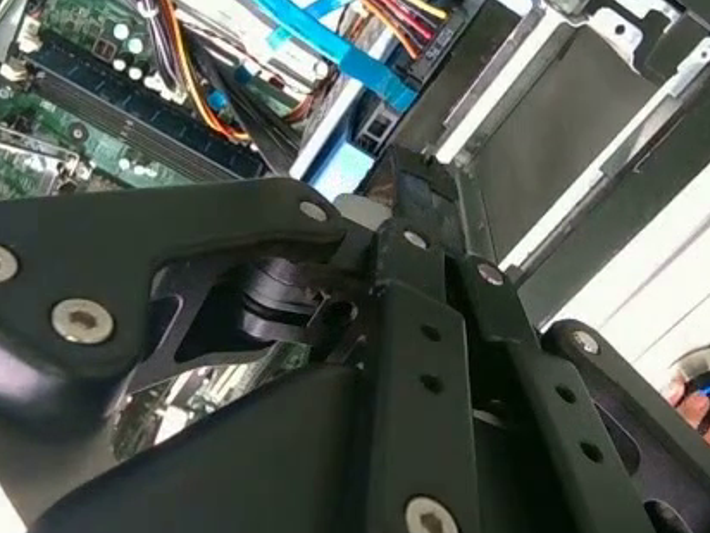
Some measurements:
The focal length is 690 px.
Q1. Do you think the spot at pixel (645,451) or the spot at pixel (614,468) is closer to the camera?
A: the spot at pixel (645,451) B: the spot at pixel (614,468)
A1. B: the spot at pixel (614,468)

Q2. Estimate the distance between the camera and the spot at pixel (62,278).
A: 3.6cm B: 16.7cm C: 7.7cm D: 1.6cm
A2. C: 7.7cm

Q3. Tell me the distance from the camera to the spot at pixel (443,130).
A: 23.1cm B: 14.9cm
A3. A: 23.1cm

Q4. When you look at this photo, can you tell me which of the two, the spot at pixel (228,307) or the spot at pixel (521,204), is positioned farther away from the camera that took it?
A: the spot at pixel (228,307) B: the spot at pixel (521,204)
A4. B: the spot at pixel (521,204)

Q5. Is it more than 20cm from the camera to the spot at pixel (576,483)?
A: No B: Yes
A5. A: No

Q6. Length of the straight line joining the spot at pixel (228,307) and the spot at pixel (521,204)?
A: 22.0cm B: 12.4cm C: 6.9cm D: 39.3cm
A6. A: 22.0cm

